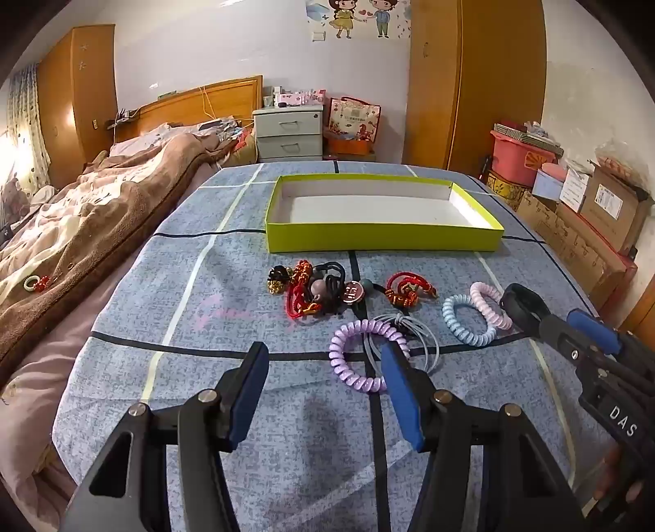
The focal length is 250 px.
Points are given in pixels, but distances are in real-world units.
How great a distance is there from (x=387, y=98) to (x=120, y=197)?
5.739 feet

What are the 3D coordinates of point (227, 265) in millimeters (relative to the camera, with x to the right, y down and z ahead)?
(-95, -16, 237)

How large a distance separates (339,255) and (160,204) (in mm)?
592

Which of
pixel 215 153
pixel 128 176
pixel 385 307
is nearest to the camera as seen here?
pixel 385 307

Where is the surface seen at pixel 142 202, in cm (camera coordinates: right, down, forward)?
(-48.4, -21.3, 52.2)

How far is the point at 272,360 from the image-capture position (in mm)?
161

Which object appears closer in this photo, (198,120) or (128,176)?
(128,176)

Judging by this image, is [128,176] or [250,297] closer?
[250,297]

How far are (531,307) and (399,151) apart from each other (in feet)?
6.127

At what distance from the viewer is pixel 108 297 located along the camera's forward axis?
0.358 meters

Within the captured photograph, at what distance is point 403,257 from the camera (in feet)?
0.810

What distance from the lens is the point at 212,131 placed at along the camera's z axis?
122.1 cm

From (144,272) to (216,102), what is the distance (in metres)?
1.801

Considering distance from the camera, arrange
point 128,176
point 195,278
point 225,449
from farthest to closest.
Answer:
1. point 128,176
2. point 195,278
3. point 225,449

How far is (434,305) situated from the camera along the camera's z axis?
20.1 centimetres

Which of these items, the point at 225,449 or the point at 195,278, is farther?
the point at 195,278

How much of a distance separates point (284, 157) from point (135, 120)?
148.5 cm

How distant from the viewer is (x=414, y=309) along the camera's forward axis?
0.647 ft

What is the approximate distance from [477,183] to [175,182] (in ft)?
2.664

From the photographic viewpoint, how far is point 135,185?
1.849 feet

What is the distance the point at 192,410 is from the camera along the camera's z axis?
2.55 inches

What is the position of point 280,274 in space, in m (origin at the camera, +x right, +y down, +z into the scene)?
(-0.037, -0.006, 0.213)

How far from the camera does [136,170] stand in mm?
874
